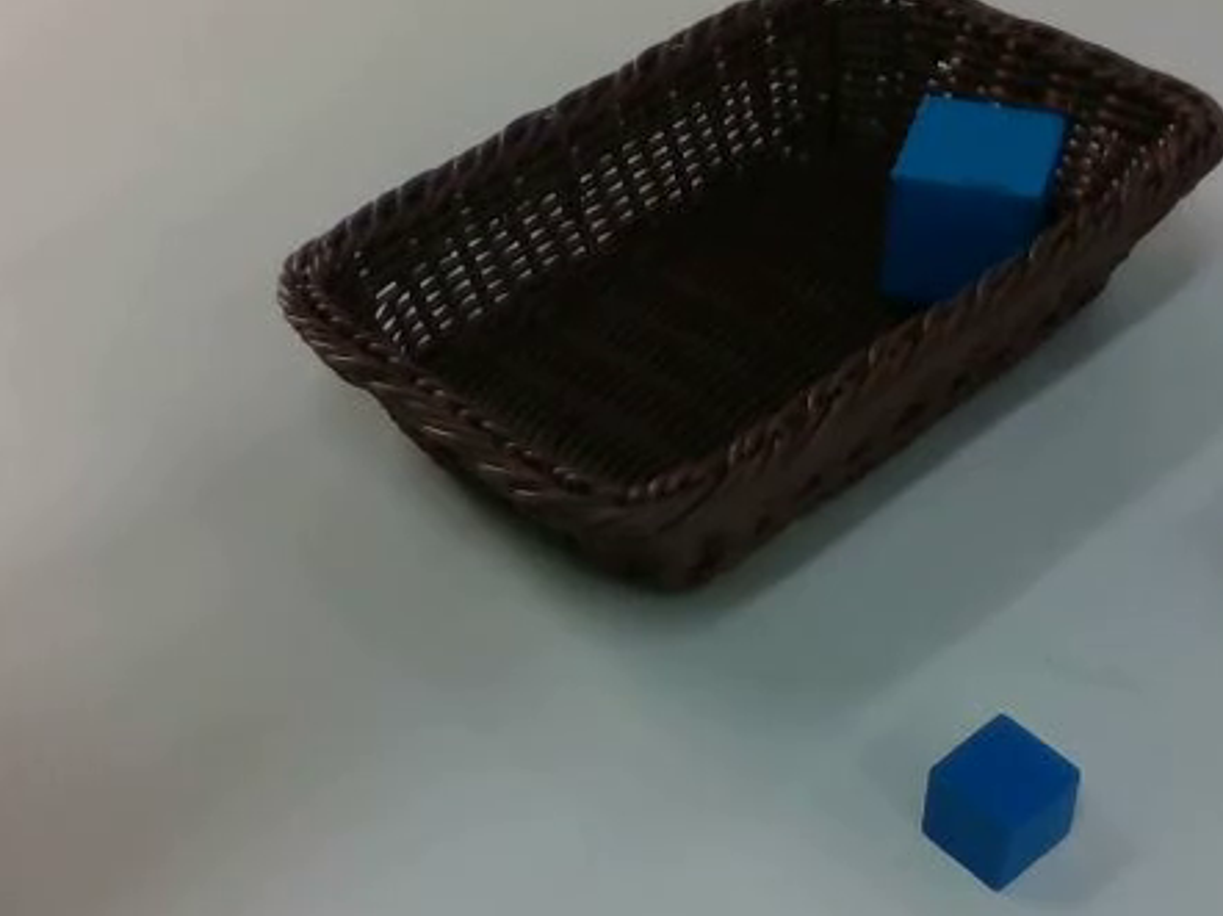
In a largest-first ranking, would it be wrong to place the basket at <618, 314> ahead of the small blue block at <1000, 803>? no
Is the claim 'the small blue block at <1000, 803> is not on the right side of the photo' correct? no
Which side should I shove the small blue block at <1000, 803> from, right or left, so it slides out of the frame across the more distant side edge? right
